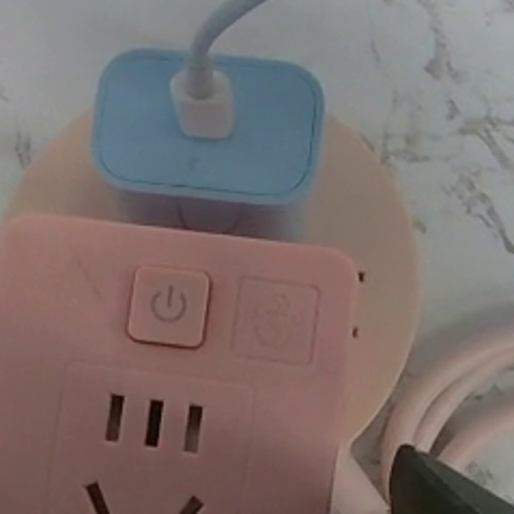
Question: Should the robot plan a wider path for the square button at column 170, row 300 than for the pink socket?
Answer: no

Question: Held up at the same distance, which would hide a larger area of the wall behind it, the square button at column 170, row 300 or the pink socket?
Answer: the pink socket

